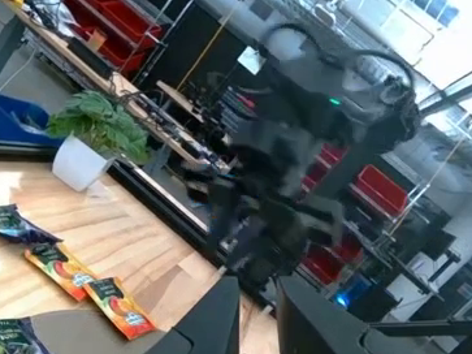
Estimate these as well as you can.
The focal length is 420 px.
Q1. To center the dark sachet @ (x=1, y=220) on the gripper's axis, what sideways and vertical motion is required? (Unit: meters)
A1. Aligning the claw with the dark sachet @ (x=1, y=220) in gripper coordinates takes 0.236 m to the left and 0.087 m down.

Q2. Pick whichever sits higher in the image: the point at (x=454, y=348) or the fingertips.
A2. In the image, the fingertips appear higher than the point at (x=454, y=348).

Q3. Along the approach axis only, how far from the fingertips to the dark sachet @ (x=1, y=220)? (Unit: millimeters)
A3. Close to 309 mm.

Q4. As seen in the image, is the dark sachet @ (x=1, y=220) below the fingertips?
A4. No.

